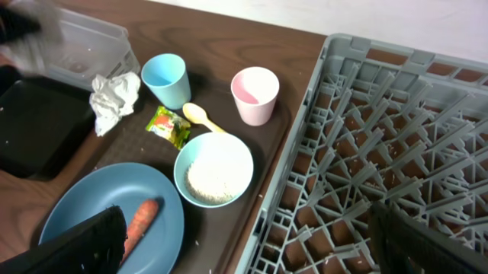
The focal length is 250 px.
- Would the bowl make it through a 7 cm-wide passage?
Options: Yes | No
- No
